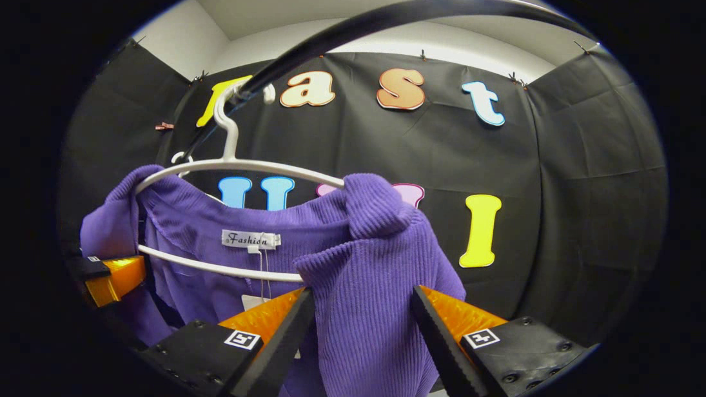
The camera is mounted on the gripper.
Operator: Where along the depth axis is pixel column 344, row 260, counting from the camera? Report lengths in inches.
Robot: 5.3 inches.
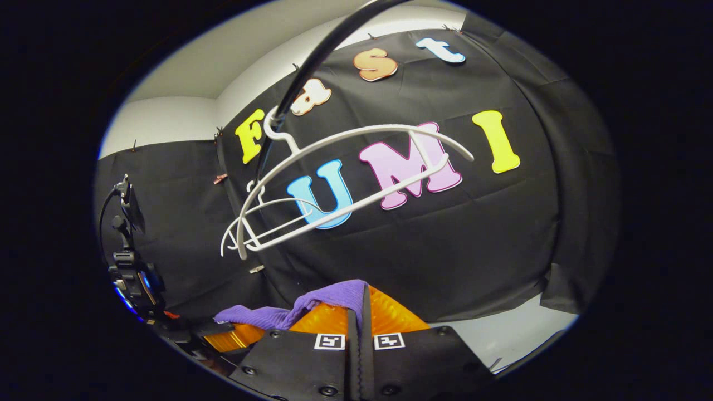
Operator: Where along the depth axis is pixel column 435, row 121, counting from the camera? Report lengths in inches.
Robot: 23.5 inches.
